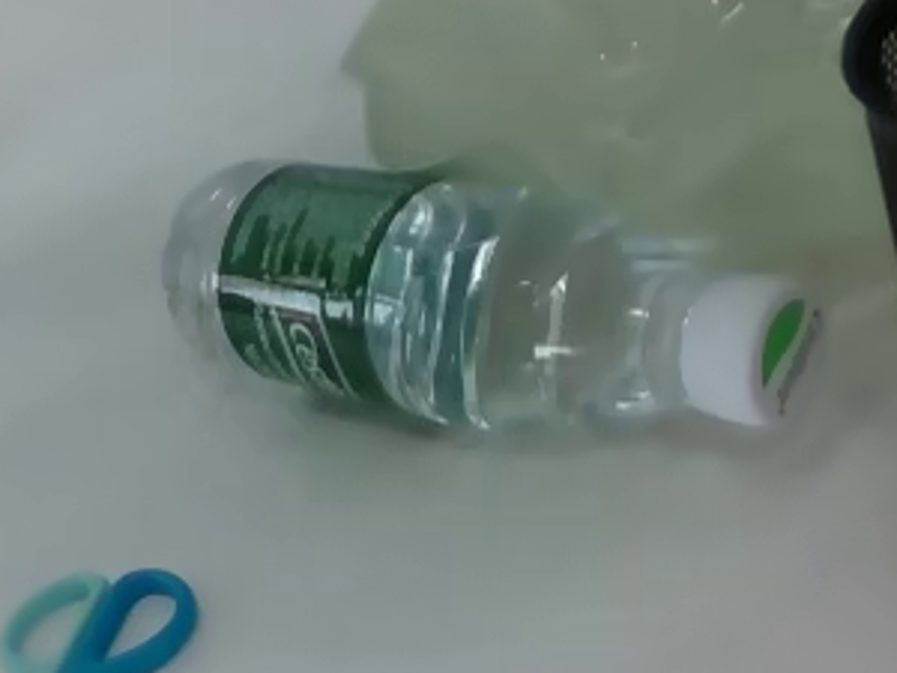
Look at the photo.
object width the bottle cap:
2.8 cm
